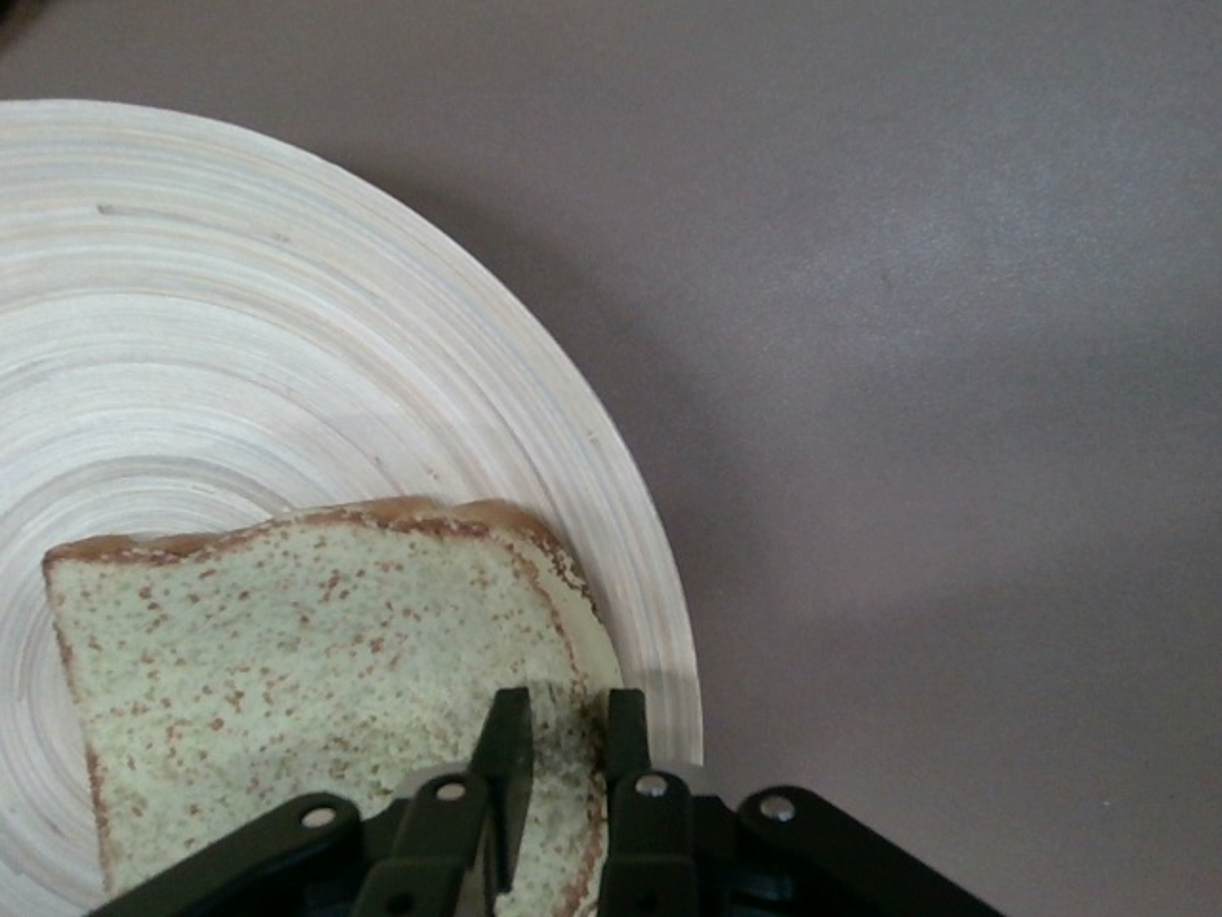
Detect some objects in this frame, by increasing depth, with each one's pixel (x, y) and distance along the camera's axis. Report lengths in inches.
bread slice: [218, 681]; 6.3 in
white wooden plate: [205, 323]; 7.2 in

